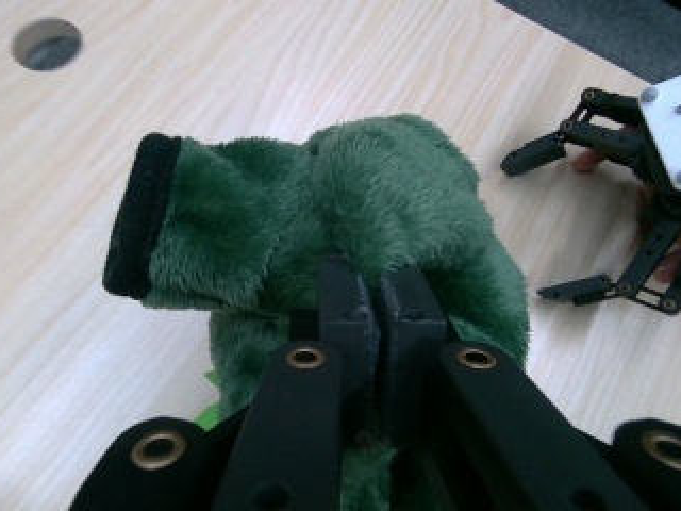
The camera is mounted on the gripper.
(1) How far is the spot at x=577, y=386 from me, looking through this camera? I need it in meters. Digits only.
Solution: 0.294
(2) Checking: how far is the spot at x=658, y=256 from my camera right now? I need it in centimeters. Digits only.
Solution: 26.2
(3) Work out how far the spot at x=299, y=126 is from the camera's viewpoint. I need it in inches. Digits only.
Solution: 13.1
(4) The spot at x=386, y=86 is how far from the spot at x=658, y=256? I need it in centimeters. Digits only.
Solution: 21.2
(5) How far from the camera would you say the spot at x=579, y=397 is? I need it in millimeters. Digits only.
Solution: 292
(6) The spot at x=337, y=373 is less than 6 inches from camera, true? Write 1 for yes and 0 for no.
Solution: 1
